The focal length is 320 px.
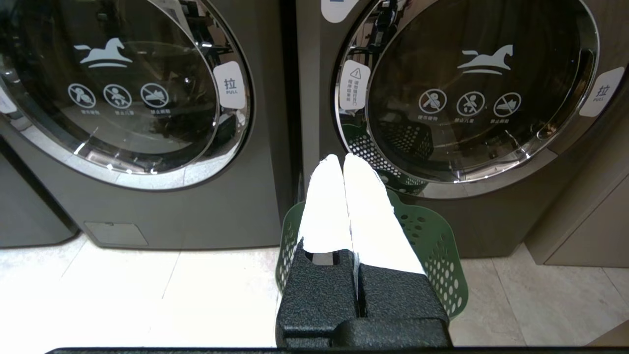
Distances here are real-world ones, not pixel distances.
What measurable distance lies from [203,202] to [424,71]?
2.066ft

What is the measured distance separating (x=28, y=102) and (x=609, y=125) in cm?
121.6

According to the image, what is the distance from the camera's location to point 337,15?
524mm

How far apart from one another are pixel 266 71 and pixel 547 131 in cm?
59.7

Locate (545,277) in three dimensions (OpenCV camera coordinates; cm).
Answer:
(71.2, 31.1, 96.9)

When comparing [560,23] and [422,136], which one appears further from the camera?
[422,136]

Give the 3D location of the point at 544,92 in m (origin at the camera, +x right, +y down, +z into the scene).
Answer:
(0.451, -0.162, 0.617)

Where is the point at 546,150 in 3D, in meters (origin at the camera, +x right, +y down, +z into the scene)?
(0.509, -0.055, 0.691)

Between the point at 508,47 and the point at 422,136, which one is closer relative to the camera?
the point at 508,47

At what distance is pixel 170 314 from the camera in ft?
2.898

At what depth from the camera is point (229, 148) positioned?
2.424ft

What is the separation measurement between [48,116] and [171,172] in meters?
0.271

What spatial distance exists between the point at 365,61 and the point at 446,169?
33.1cm

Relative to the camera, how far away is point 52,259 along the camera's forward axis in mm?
1008

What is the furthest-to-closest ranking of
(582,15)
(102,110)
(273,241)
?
(273,241)
(102,110)
(582,15)

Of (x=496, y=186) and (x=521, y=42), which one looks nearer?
(x=521, y=42)

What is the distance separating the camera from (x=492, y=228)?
896mm

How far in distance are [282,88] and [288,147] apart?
0.160m

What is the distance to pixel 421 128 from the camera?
2.204 feet

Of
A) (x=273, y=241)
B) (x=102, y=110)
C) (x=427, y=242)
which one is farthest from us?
(x=273, y=241)

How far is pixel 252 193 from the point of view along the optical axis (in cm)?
85.5

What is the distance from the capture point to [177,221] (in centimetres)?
91.4

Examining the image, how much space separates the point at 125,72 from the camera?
61.9 cm
